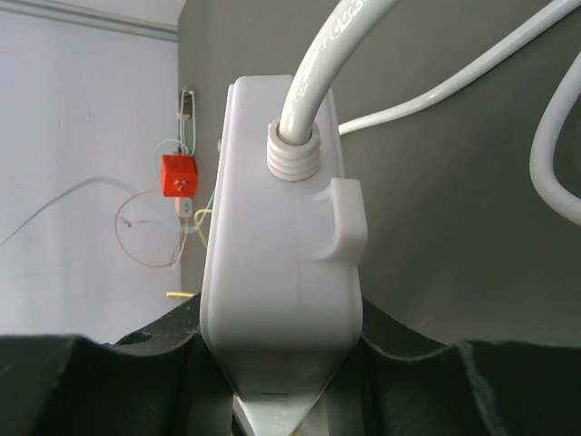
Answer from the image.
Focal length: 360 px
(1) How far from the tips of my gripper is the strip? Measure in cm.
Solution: 7.5 centimetres
